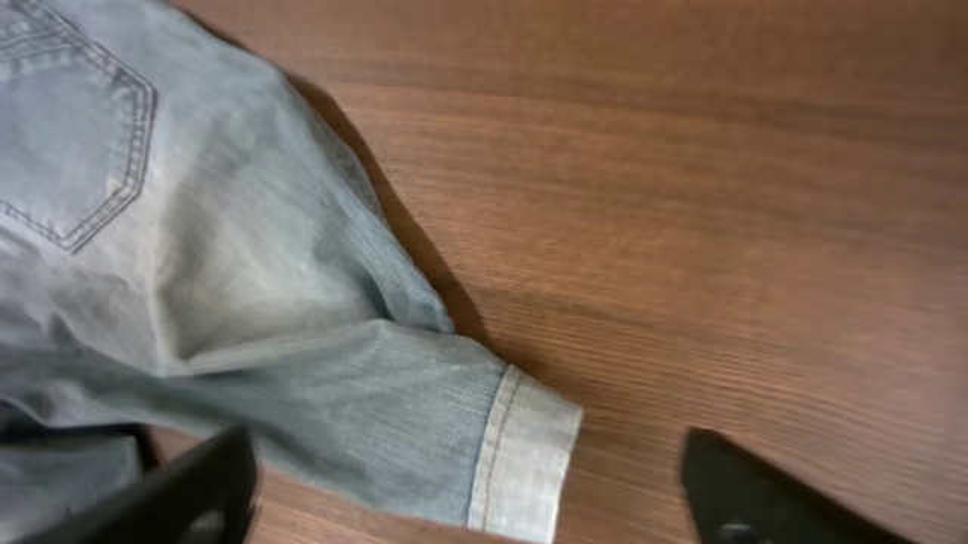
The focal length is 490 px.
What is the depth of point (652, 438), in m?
0.225
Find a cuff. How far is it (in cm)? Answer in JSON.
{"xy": [533, 420], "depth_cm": 20.9}
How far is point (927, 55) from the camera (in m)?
0.208
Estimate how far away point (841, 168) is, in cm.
21.3
